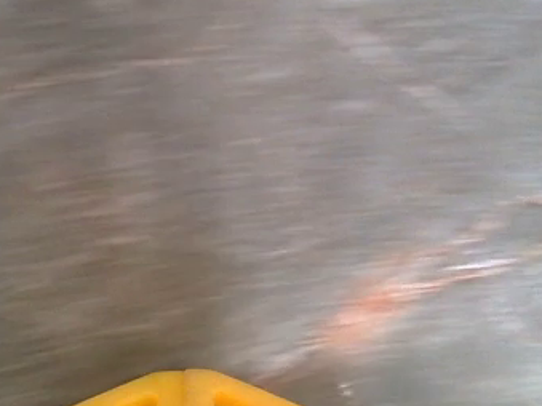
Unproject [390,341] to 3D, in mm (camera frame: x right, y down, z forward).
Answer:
(19, 22, 105)

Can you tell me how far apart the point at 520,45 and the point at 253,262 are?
50mm

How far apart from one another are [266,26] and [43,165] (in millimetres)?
34

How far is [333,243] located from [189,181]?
0.080ft

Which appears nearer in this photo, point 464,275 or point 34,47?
point 34,47

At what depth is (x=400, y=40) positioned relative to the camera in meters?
0.089

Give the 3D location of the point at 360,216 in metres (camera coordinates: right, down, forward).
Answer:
(0.013, 0.002, 0.096)

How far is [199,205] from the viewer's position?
86mm

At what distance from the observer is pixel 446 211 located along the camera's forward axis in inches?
3.96

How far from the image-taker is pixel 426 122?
94 mm

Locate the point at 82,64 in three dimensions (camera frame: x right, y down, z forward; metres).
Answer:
(-0.023, -0.017, 0.075)

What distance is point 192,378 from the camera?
0.087m

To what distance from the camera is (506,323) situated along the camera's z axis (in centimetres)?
11.2

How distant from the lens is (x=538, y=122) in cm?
10.1

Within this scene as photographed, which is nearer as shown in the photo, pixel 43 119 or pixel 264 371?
pixel 43 119

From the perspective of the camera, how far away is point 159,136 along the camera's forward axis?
0.081 m

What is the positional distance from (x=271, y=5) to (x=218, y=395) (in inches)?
2.01

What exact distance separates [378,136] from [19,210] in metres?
0.051

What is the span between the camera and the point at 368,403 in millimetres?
107
